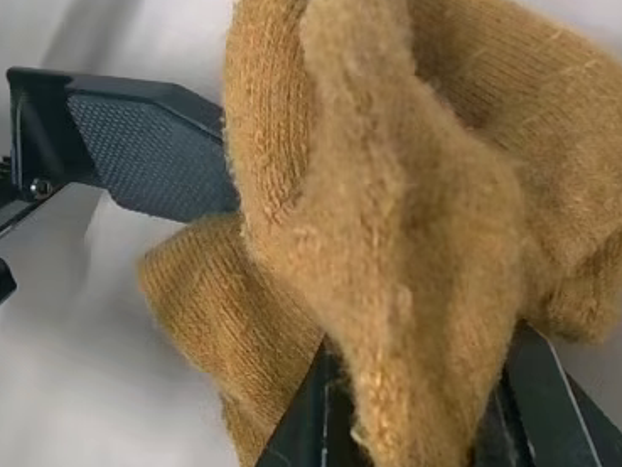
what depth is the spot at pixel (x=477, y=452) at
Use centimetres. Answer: 5.9
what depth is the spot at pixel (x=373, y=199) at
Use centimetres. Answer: 6.1
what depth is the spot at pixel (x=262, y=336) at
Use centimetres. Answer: 9.9
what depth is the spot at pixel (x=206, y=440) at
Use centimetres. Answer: 13.6
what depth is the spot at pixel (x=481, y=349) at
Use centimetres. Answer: 6.1
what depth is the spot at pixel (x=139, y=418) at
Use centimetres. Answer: 14.8
